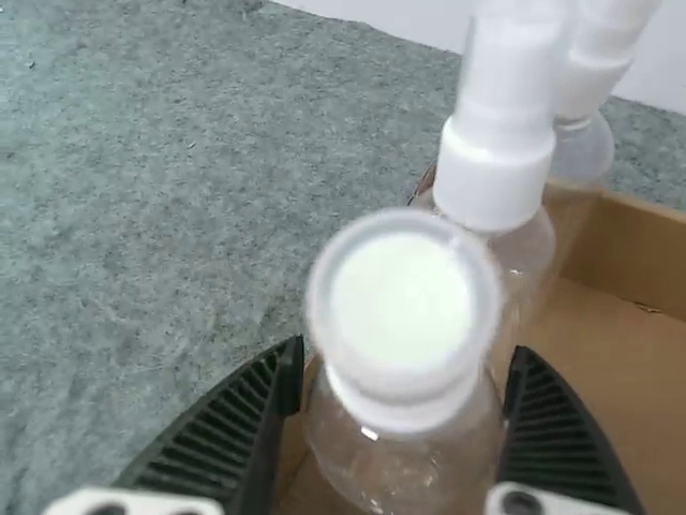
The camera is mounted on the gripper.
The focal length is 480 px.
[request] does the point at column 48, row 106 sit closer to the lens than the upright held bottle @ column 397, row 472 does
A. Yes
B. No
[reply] B
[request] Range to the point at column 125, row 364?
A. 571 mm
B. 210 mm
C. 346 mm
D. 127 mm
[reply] B
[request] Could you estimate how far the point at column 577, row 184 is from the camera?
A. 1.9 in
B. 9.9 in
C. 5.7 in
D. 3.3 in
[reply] C
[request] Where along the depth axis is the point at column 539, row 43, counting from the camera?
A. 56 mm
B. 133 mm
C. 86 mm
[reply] C
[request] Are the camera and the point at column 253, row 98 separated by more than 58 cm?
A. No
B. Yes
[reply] A
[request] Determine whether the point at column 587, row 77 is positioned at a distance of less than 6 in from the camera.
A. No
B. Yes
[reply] B
